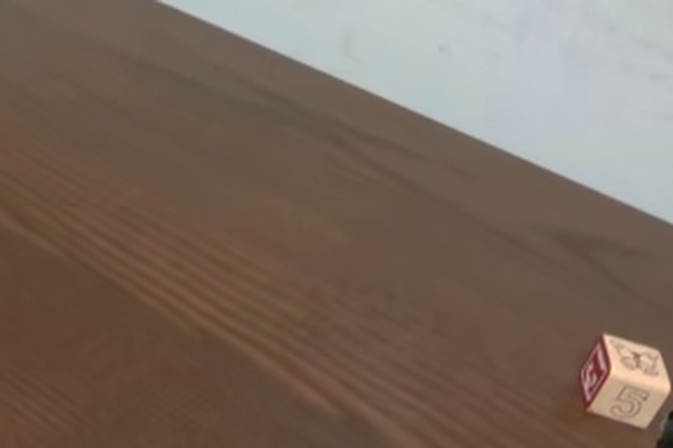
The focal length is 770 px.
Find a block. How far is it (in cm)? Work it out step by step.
Pixel: (624, 376)
Edges: (612, 419), (638, 343)
Size in pixels = √((638 - 612)² + (419 - 343)²) = 80 px
Physical size ≈ 4.0 cm
Distance = focal length · physical size / size in pixels = 770 · 4.0 / 80 = 38.5 cm
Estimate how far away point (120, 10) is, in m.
0.696
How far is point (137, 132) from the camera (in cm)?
51.3
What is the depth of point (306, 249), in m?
0.444
